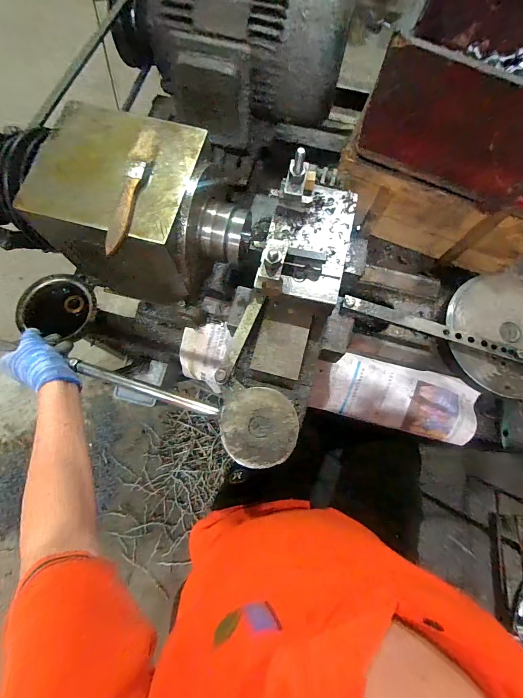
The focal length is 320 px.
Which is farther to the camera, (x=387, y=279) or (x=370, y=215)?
(x=370, y=215)

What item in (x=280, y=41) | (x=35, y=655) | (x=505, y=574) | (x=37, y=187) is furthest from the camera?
(x=505, y=574)

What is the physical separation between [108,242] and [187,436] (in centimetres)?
102.3

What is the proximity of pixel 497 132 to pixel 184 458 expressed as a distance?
4.005 ft

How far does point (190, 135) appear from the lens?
36.4 cm

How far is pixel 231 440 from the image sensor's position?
1.345 ft

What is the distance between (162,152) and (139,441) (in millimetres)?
1152

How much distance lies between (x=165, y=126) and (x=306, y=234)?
213 mm

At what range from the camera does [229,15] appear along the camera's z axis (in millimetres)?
459

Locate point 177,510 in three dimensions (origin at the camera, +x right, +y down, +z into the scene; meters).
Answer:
(-0.315, 0.602, 1.201)

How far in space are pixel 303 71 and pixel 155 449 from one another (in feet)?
3.951

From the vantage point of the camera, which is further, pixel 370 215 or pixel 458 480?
pixel 458 480

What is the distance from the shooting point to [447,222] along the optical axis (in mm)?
577

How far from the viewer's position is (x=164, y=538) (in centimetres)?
118.2

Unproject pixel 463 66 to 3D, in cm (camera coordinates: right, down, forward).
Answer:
(23.8, -33.2, 37.8)

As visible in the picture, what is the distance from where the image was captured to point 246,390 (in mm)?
427

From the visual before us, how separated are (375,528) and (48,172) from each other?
2.372 feet

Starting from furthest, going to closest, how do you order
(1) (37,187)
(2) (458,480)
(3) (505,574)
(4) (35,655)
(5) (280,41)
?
(2) (458,480), (3) (505,574), (5) (280,41), (1) (37,187), (4) (35,655)

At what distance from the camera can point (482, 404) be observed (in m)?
0.587

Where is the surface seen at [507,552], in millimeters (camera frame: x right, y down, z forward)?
(470, 387, 613)

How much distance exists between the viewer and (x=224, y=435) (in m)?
0.411

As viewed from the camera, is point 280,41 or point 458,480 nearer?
point 280,41

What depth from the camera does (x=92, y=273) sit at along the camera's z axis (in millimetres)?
490
